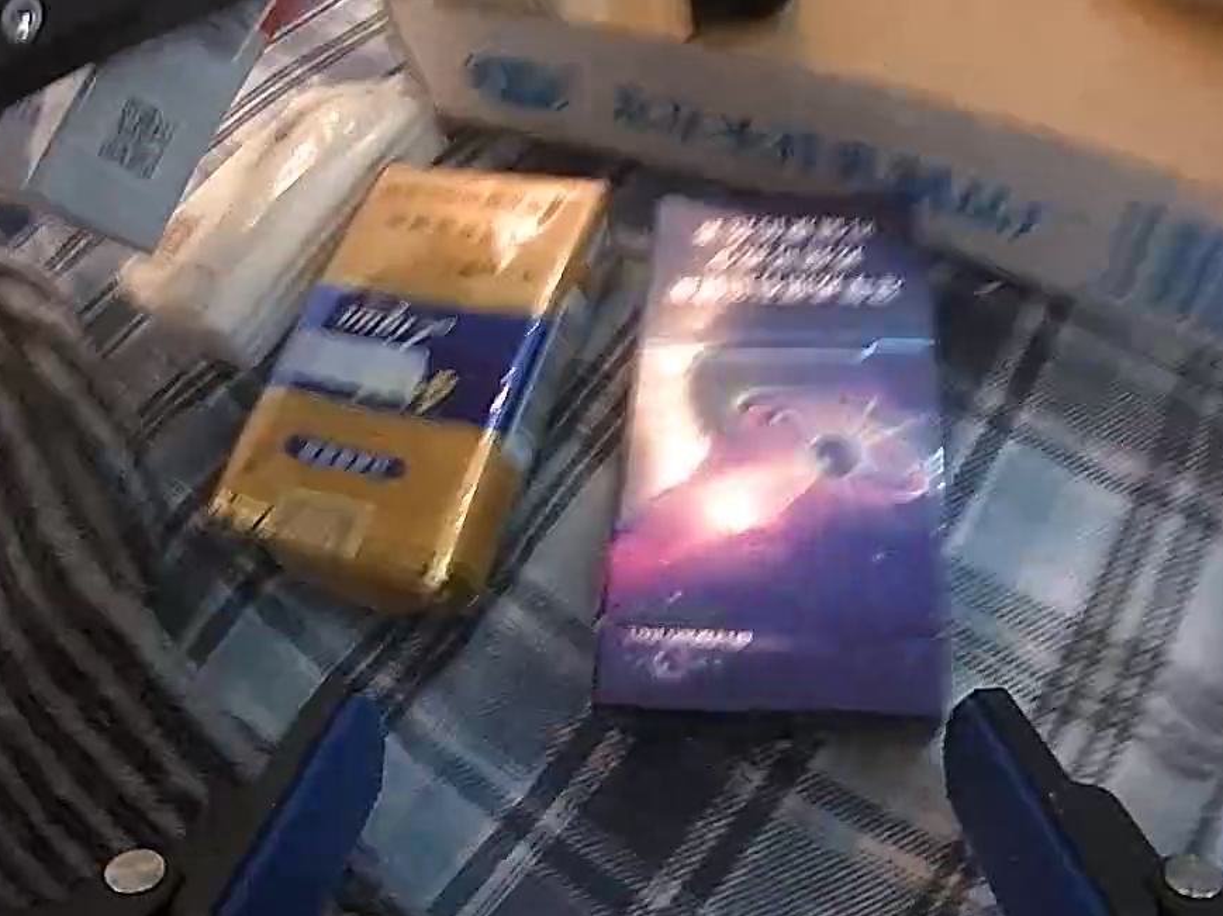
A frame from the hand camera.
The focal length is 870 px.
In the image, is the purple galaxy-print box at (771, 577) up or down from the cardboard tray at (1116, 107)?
down
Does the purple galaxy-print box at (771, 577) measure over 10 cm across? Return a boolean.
false
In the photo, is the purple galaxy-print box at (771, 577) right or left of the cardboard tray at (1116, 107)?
left
